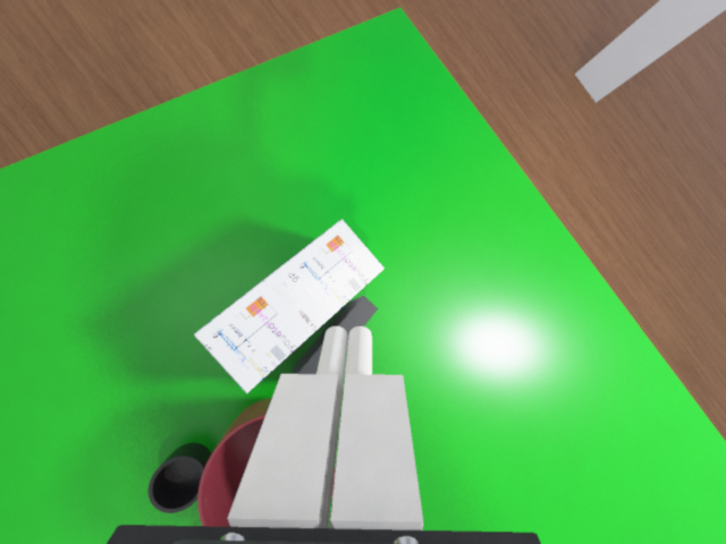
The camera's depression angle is 71°.
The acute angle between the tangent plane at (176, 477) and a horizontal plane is 0°.
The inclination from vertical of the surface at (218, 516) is 2°.
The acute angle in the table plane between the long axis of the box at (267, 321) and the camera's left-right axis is 43°.
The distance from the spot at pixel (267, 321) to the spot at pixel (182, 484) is 6.5 in.
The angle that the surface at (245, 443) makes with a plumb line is 90°.
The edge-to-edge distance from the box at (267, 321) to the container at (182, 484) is 2.7 in.
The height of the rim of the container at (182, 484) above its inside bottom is 1.0 in.
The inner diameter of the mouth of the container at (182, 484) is 1.3 in.
